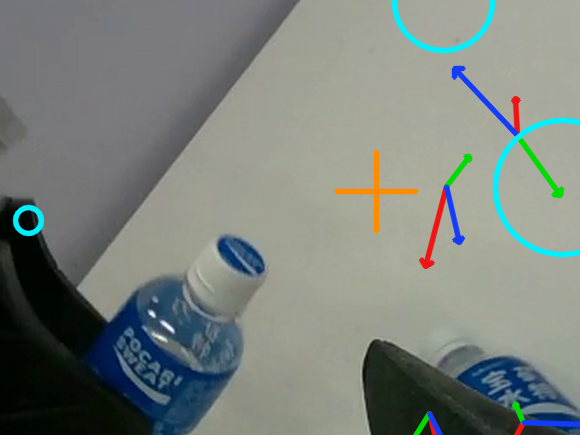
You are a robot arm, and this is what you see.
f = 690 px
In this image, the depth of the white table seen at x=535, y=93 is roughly 0.561 m.
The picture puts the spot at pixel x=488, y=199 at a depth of 0.521 m.
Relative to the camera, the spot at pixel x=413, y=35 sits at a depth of 0.700 m.
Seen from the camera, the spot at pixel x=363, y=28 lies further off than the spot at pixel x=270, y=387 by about 0.237 m.
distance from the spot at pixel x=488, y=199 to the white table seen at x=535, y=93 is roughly 0.100 m
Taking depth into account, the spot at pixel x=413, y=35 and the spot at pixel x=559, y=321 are 0.359 m apart.
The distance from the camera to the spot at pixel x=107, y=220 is 0.835 m.
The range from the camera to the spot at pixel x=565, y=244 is 0.465 m.
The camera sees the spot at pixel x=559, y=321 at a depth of 0.433 m.
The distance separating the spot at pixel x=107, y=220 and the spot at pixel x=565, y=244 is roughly 0.544 m.
